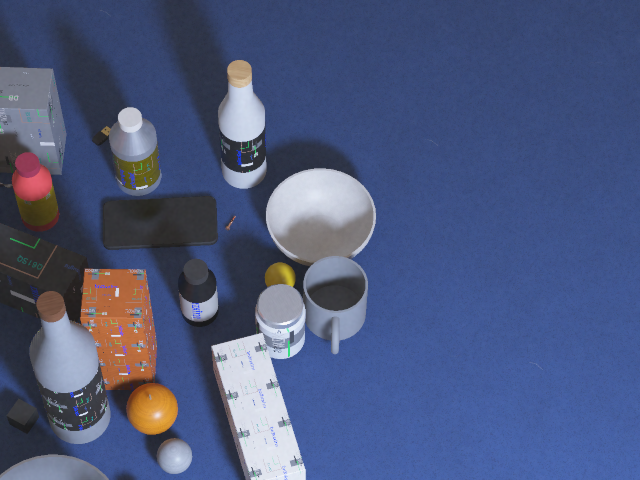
The vector from the phone at pixel 160,223 to pixel 616,442 has a length of 2.1 ft.
The picture puts the bottle at pixel 68,374 at a depth of 6.5 ft.
The bowl at pixel 320,216 lies at roughly 7.5 ft from the camera.
Measured from the camera, the phone at pixel 160,223 is 7.5 ft away.
The camera sees pixel 545,223 at a depth of 7.5 ft.
Pixel 400,439 appears at a camera distance of 7.0 ft.
The distance between the lens and pixel 616,442 is 7.0 ft.
